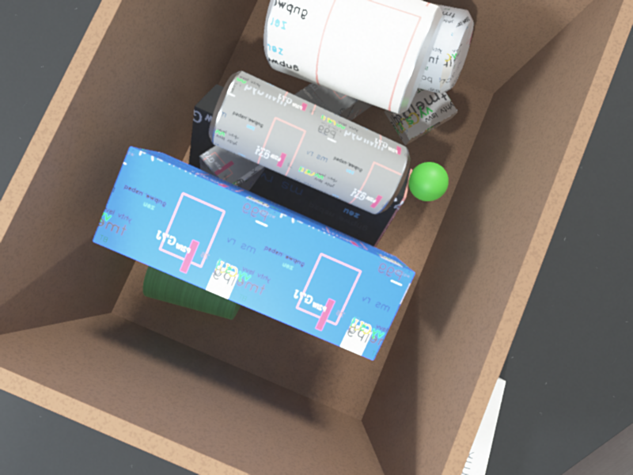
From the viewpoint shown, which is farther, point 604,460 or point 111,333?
point 604,460

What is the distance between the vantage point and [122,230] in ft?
0.974

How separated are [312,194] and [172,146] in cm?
15.7

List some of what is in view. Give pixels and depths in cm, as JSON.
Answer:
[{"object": "ball", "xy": [428, 181], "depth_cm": 35.0}, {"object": "box", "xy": [422, 115], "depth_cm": 47.4}, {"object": "can", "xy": [354, 46], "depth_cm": 29.6}]

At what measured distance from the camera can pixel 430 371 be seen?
0.336 m

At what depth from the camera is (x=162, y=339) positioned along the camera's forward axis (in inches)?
17.72

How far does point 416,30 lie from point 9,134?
17.10 inches

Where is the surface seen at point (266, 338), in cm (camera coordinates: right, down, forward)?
(-5.2, 10.4, 47.0)

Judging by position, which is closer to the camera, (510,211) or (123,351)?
(510,211)

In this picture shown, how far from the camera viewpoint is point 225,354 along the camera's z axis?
46.7 centimetres

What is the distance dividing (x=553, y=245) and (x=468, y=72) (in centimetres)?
20.8

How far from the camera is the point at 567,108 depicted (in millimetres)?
296

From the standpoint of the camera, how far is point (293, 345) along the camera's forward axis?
0.471m

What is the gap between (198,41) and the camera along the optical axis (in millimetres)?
398

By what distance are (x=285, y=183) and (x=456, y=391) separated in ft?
0.681

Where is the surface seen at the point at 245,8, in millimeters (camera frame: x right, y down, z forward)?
(-74, -239, 474)

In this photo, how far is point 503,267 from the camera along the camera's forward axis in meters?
0.289
